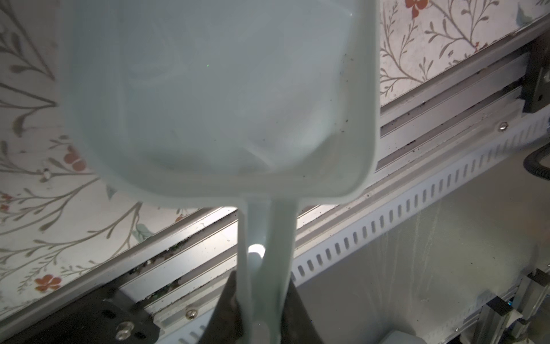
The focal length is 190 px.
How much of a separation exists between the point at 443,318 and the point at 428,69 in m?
0.46

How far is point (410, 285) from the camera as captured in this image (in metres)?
0.28

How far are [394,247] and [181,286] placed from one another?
0.24m

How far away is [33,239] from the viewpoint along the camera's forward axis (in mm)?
122

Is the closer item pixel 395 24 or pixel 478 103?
pixel 395 24

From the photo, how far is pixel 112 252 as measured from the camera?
139 millimetres

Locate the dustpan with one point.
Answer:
(208, 89)

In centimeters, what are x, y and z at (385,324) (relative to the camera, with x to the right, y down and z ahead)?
(20.2, 22.7, 30.6)

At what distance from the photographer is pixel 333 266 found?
215 mm

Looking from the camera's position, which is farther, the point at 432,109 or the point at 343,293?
the point at 343,293

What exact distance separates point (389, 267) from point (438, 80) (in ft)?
0.68

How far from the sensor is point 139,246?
14.6 centimetres

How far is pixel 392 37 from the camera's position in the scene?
5.47 inches

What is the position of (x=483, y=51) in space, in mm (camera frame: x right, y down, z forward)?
(194, -96, 166)

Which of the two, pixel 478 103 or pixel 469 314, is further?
pixel 469 314

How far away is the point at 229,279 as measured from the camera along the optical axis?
0.282 ft

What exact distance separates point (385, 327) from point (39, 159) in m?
0.46

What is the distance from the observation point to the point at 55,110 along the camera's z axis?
10.2cm
